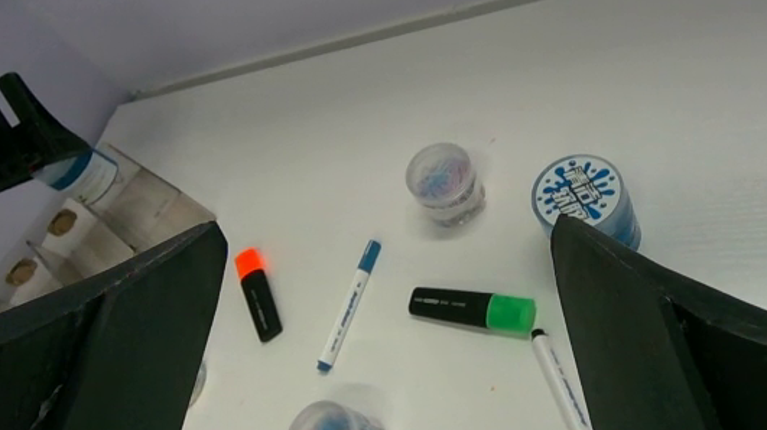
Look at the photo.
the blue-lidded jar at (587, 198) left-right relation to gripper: right
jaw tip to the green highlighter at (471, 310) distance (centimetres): 30.8
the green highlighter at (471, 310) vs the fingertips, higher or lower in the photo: lower
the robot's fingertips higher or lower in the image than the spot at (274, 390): higher
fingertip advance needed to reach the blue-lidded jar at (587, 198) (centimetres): 14.4
